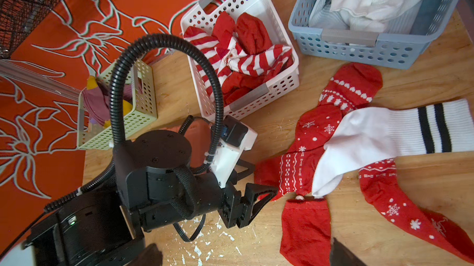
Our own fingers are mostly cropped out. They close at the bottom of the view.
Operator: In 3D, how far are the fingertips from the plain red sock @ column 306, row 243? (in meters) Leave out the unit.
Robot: 0.257
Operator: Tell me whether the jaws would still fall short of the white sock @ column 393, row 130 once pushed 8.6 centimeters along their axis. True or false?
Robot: True.
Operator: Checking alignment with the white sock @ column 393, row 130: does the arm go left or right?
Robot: right
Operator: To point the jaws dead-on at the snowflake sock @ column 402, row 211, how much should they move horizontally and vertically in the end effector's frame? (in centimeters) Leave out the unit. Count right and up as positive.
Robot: [20.9, -8.3]
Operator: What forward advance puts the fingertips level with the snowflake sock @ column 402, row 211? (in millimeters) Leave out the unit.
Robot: 117
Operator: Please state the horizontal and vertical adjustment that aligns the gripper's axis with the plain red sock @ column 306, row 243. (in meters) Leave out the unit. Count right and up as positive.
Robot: [0.106, -0.183]
